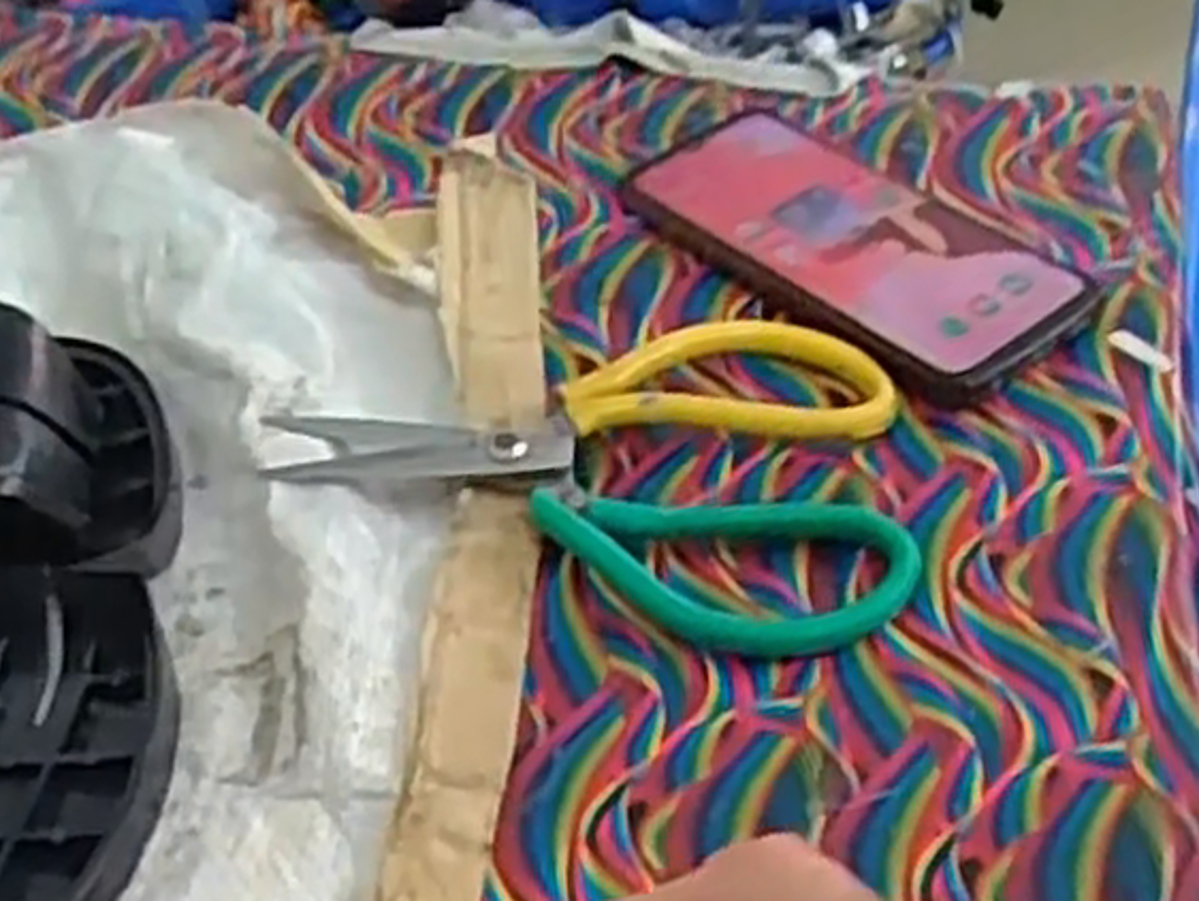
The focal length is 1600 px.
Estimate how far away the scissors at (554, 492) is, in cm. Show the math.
Opposite edges: (261, 475), (889, 376)
Physical size across the view ≈ 18.7 cm
Apparent size = √((889 - 261)² + (475 - 376)²) = 636 px
Distance = focal length · physical size / apparent size = 1600 · 18.7 / 636 = 47.0 cm
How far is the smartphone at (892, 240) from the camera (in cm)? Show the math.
Opposite edges: (657, 156), (1047, 350)
Physical size across the view ≈ 14.8 cm
Apparent size = √((1047 - 657)² + (350 - 156)²) = 436 px
Distance = focal length · physical size / apparent size = 1600 · 14.8 / 436 = 54.3 cm
